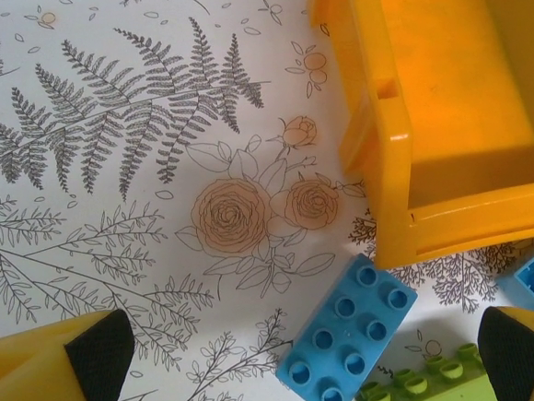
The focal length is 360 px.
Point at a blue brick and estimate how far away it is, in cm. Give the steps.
Location: (349, 342)
Edges: (314, 314), (377, 358)
Size in pixels = sqrt((377 - 314)**2 + (358 - 314)**2) = 77 px
Physical size ~ 3.2 cm
Depth = focal length * physical size / size in pixels = 360 * 3.2 / 77 = 15.0 cm
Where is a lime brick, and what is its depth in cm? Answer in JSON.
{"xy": [428, 390], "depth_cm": 14.2}
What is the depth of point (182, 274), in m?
0.174
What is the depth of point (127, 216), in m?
0.180
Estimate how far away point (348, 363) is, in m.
0.151
